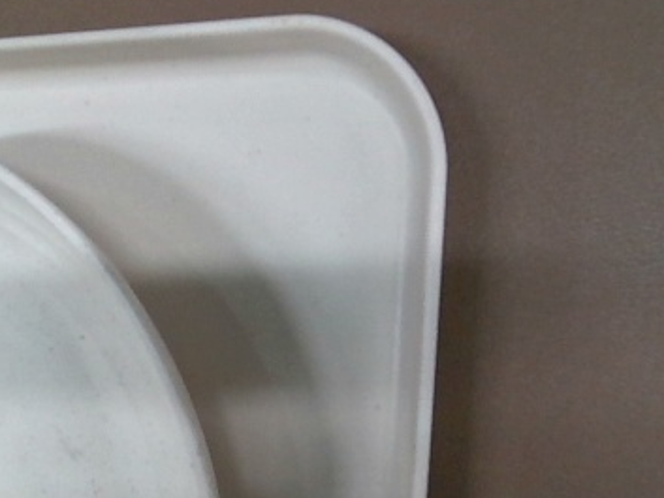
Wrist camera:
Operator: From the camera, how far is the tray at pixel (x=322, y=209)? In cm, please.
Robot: around 16.7 cm
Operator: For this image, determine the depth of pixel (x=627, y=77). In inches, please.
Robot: around 6.2 in
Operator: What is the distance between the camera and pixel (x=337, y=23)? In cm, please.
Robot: around 16.1 cm
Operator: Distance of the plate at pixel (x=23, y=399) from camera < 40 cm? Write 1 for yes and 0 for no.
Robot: 1
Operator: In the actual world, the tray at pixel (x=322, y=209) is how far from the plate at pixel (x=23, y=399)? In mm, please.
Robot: around 88 mm
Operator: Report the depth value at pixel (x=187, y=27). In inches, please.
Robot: around 6.7 in
